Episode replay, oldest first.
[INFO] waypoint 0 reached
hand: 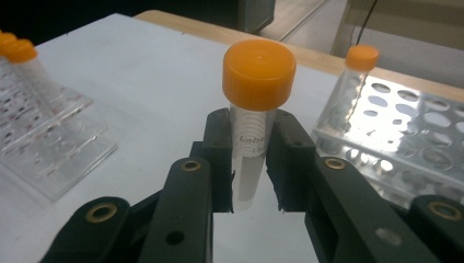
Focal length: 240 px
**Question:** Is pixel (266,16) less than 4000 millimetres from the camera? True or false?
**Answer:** True.

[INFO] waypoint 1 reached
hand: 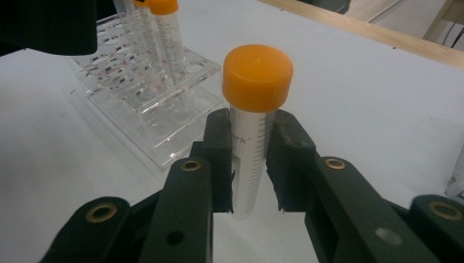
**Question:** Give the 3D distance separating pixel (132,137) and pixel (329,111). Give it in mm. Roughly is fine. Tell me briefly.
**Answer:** Around 212 millimetres.

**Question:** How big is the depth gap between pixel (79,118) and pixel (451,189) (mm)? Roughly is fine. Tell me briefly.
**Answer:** Around 68 millimetres, I think.

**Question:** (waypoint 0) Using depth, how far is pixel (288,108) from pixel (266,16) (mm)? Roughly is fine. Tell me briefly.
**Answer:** Estimated: 1767 millimetres.

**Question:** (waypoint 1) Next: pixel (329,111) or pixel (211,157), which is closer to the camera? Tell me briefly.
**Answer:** Pixel (211,157).

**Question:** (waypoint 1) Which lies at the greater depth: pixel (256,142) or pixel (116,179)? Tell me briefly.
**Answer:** pixel (116,179)

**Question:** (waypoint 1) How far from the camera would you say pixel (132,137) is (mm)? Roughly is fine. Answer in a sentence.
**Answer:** Pixel (132,137) sits about 241 millimetres away.

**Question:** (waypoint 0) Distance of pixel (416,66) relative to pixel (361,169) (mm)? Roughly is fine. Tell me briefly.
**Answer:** Roughly 1924 millimetres.

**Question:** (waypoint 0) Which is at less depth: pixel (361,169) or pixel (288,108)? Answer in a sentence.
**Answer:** The nearer one is pixel (361,169).

